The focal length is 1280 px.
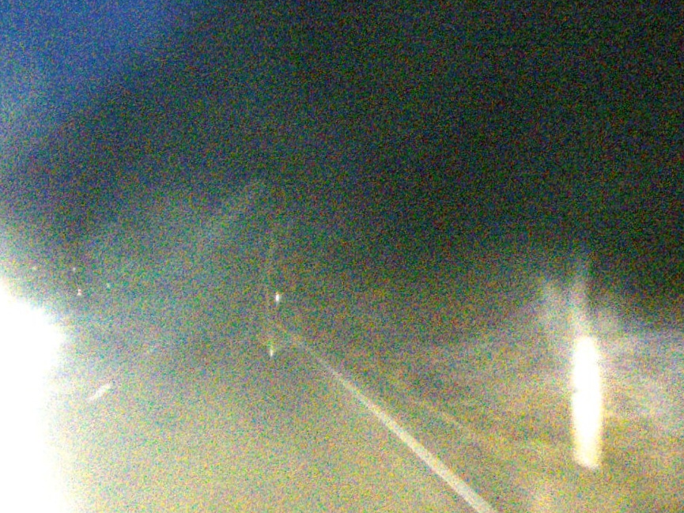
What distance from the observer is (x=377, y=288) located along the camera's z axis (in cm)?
6085

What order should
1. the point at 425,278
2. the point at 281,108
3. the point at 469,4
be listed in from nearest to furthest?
the point at 469,4, the point at 425,278, the point at 281,108

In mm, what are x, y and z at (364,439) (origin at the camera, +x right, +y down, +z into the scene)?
(216, 1717, 12603)

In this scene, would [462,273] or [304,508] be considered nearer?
[304,508]

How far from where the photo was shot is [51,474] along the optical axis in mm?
10131

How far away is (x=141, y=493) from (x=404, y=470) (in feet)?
7.63

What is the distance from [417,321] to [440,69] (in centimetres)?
1608

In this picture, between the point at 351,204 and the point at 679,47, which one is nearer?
the point at 679,47

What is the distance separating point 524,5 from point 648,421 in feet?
62.4

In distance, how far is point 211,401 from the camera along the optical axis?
16.3m

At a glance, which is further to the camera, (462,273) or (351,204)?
(351,204)

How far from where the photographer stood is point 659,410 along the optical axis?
1290 cm

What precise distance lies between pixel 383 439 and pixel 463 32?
1883cm

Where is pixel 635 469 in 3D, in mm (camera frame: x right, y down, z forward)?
(2378, 1651, 10562)

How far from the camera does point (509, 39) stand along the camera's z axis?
28514 millimetres

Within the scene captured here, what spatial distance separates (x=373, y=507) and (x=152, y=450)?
3390mm

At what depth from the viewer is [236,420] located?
13.9m

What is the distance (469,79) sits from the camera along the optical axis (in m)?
32.9

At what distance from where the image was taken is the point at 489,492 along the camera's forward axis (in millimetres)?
9667

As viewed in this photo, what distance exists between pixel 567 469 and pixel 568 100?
67.3 feet

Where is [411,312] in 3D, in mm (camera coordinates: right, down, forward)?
(2437, 1907, 45495)

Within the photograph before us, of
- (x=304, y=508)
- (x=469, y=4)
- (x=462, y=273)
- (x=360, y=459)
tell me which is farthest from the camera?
(x=462, y=273)

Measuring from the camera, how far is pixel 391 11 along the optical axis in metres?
34.4
